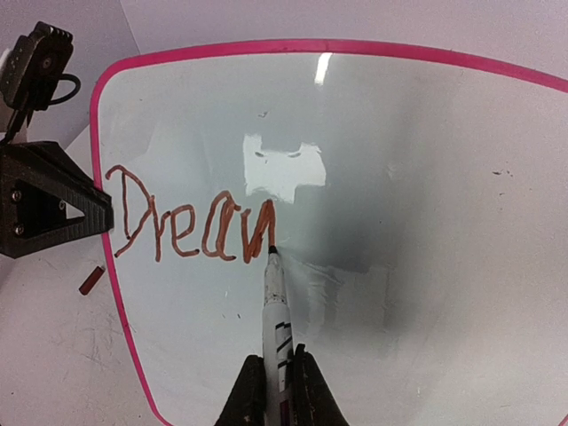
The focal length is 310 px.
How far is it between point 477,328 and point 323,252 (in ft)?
0.325

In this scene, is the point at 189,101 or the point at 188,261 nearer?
the point at 189,101

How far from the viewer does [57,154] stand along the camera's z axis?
162 mm

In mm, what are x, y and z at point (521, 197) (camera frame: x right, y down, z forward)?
(113, -8, 110)

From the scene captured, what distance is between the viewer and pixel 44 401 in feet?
0.828

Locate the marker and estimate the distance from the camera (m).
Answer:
(273, 305), 0.107 m

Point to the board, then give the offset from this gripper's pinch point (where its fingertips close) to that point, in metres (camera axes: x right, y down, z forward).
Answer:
(426, 177), offset (0.060, -0.067, 0.023)

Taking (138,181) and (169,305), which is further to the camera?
(169,305)

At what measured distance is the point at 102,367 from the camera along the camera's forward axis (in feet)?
0.920

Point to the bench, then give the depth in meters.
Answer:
(53, 355), 0.290 meters

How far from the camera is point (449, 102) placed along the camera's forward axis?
0.342 ft

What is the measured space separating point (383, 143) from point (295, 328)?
0.337 ft

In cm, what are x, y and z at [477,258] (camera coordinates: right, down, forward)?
(9.6, 2.1, 12.5)

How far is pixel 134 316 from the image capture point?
17.9cm

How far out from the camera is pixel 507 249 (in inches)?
4.73

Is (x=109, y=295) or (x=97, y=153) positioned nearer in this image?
(x=97, y=153)

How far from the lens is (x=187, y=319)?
0.168 metres

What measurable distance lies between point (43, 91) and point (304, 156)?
0.561 feet

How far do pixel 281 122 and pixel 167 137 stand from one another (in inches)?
2.18

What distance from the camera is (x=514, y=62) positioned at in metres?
0.339
